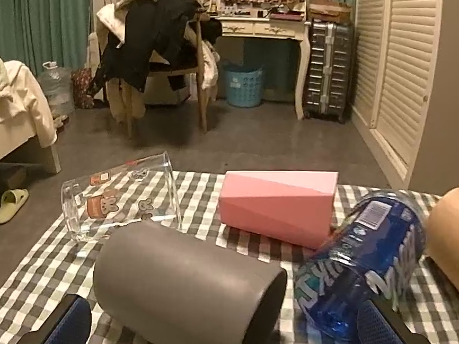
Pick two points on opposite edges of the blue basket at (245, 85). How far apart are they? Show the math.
Real size ≈ 28.6 cm
Opposite edges: (226, 85), (263, 85)
Apparent size = 263 - 226 = 37 px
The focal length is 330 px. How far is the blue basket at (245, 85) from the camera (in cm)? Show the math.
Distance = focal length · real size / apparent size = 330 · 28.6 / 37 = 255.1 cm
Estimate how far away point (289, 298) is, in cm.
23.5
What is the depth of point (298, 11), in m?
2.012
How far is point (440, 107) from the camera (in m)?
1.005
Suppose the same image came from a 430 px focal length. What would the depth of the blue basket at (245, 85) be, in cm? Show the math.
Distance = focal length · real size / apparent size = 430 · 28.6 / 37 = 332.4 cm
